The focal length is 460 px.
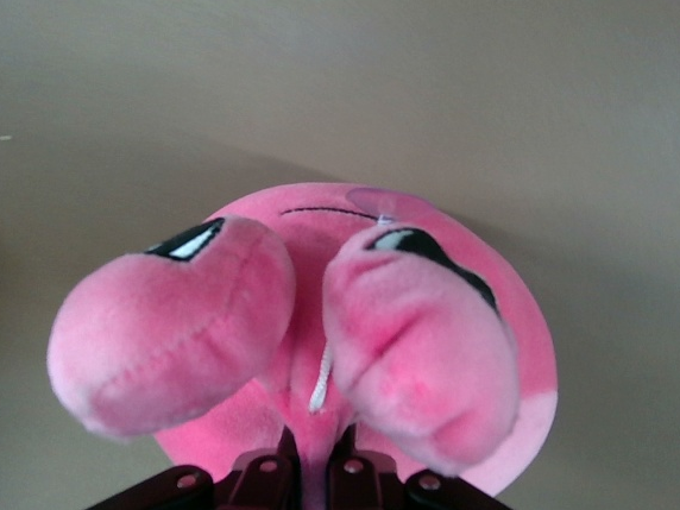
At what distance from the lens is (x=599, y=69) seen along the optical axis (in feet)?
0.713

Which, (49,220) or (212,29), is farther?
(49,220)

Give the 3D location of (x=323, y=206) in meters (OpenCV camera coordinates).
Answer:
(-0.005, -0.016, 0.152)

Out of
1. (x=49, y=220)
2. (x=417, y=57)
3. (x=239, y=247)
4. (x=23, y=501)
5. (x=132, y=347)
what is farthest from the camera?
(x=23, y=501)

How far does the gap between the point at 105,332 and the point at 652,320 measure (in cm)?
27.3

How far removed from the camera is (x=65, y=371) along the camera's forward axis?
94mm

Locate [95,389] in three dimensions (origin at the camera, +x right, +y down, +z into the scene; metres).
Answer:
(-0.049, 0.027, 0.092)

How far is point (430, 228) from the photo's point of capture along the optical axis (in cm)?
16.6

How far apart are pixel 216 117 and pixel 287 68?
0.045m

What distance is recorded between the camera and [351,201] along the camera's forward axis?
155 mm

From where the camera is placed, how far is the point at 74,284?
285 millimetres

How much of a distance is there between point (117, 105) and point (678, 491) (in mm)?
407

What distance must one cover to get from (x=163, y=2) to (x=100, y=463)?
299mm

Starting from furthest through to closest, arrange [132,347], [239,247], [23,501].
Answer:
[23,501] → [239,247] → [132,347]

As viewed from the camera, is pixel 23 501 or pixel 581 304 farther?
pixel 23 501

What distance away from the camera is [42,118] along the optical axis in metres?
0.256

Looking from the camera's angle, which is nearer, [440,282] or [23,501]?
[440,282]

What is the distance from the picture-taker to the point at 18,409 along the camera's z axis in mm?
319

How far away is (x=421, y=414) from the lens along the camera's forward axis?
0.092 meters

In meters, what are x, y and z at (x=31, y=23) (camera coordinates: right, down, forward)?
(-0.157, -0.118, 0.242)

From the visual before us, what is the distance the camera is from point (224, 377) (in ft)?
0.338

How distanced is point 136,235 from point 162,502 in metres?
0.197
